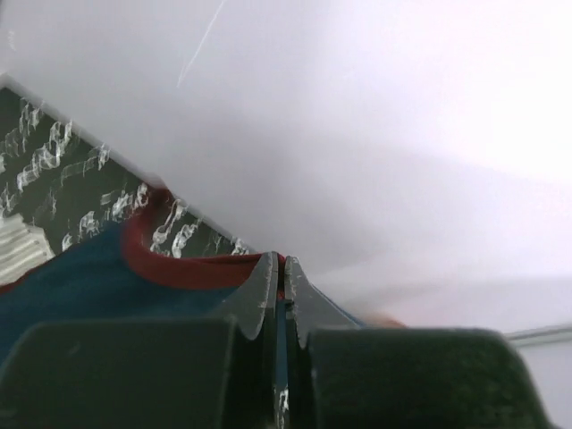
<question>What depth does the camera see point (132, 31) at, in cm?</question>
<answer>46.4</answer>
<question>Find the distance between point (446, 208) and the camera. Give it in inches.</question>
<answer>24.0</answer>
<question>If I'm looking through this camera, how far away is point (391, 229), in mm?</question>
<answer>676</answer>
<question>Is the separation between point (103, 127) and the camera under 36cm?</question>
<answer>no</answer>
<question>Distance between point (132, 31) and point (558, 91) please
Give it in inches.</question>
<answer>21.7</answer>
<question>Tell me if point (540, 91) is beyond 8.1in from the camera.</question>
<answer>yes</answer>
